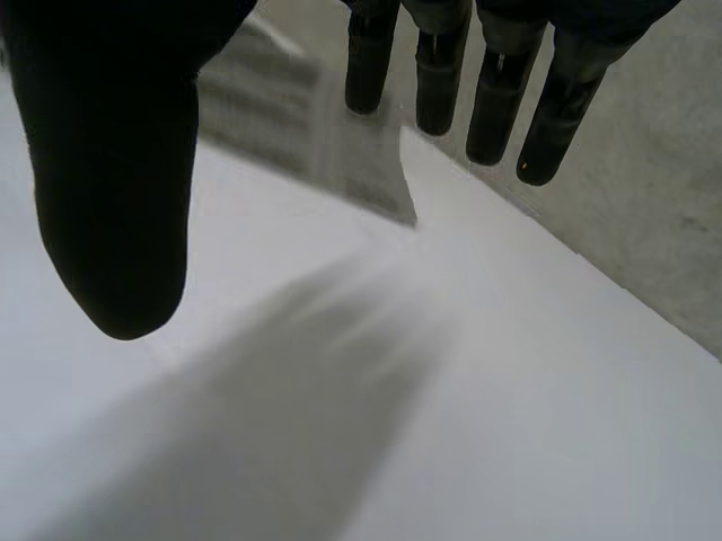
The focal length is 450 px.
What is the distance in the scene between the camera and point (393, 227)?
0.46m

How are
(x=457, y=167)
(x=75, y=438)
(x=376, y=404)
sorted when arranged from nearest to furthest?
(x=75, y=438) < (x=376, y=404) < (x=457, y=167)

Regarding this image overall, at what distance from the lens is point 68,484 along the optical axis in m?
0.21

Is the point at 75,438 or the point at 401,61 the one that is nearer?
the point at 75,438

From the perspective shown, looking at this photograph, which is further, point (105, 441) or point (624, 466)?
point (624, 466)

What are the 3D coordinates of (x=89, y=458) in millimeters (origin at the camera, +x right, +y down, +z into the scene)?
(-137, 98, 225)

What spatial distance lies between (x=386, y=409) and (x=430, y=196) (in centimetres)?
29.4

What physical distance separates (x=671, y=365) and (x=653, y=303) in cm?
10.4

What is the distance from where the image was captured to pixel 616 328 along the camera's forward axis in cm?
50.7

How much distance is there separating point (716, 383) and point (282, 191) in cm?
53.6

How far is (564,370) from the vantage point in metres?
0.42

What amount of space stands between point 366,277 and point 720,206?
434 millimetres

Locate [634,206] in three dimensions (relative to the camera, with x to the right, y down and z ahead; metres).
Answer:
(0.348, -0.075, 0.552)

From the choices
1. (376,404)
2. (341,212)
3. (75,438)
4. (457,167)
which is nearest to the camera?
(75,438)

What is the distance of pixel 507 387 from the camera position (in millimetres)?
375

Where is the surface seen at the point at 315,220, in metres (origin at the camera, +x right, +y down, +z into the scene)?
(-0.039, -0.044, 0.418)

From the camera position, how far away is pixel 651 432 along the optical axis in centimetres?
40.5

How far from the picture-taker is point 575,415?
38.4 centimetres

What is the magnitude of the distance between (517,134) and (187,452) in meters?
0.55

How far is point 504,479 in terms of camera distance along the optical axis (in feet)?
1.02

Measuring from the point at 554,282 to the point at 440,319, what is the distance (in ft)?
0.66

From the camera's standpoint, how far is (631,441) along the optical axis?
38.6 centimetres

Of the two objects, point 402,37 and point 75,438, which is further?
point 402,37
